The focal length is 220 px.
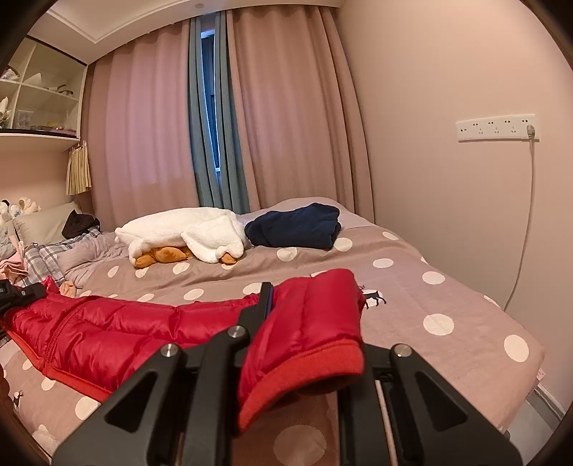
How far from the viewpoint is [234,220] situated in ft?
2.74

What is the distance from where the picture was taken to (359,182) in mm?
1507

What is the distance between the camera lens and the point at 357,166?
1.47 metres

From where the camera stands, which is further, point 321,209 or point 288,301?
point 321,209

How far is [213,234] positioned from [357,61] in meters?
1.54

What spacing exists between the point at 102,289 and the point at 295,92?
5.314 feet

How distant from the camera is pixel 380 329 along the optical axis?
36.8cm

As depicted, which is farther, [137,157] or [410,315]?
[137,157]

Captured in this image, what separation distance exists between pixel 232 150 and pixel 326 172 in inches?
25.81

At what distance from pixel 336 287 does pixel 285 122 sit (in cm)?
150.5

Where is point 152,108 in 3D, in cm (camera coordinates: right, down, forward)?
(-101.2, -94.9, 123.3)

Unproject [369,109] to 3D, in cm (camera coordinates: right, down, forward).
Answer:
(57.3, -86.6, 127.6)

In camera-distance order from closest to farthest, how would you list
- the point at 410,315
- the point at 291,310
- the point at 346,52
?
1. the point at 291,310
2. the point at 410,315
3. the point at 346,52

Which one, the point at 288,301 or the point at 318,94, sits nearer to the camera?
the point at 288,301

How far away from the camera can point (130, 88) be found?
113.8 cm

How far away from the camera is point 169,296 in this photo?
624 millimetres

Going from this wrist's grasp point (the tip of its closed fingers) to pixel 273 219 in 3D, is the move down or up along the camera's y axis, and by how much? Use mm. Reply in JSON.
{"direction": "up", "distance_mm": 90}

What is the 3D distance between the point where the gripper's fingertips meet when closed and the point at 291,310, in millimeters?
51

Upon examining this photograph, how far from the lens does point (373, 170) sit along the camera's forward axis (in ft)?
4.80

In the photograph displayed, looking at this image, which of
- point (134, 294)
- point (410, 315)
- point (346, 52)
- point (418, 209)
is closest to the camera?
point (410, 315)

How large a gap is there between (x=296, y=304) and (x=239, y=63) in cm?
173.8

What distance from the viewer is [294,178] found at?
1.48m

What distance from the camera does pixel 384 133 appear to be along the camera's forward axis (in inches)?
47.29

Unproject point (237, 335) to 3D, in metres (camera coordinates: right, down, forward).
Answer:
(-0.019, 0.039, 0.077)

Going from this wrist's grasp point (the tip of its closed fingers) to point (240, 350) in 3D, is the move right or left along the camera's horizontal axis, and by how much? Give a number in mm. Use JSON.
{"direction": "left", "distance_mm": 19}

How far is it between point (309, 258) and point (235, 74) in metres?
1.37

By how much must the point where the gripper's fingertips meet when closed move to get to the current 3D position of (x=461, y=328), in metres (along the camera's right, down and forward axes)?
(0.331, 0.143, 0.163)
